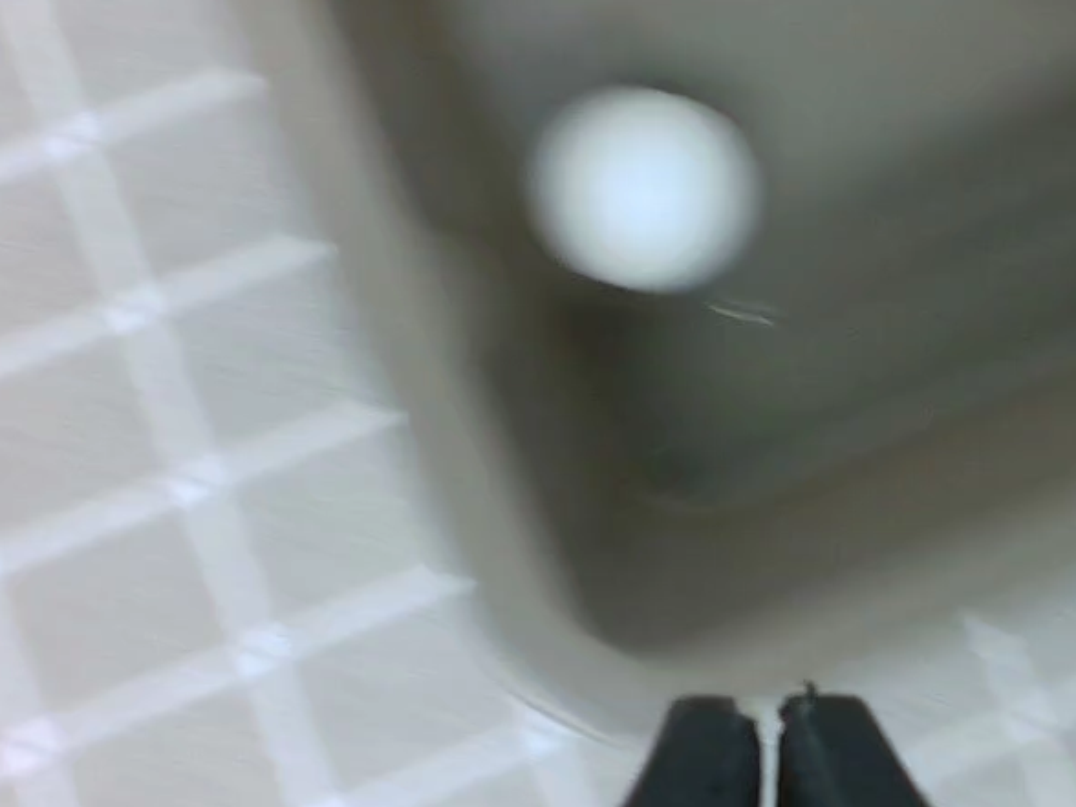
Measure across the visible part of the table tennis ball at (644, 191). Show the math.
Real size ~ 3.8 cm
Opposite edges: (623, 285), (666, 94)
Size in pixels = sqrt((666 - 623)**2 + (285 - 94)**2) = 196 px
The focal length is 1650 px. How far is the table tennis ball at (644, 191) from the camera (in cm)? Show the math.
Depth = focal length * real size / size in pixels = 1650 * 3.8 / 196 = 32.0 cm
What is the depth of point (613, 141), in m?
0.315
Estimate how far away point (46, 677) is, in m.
0.337
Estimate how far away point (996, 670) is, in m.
0.353
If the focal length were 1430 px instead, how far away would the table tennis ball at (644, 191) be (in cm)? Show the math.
Depth = focal length * real size / size in pixels = 1430 * 3.8 / 196 = 27.7 cm
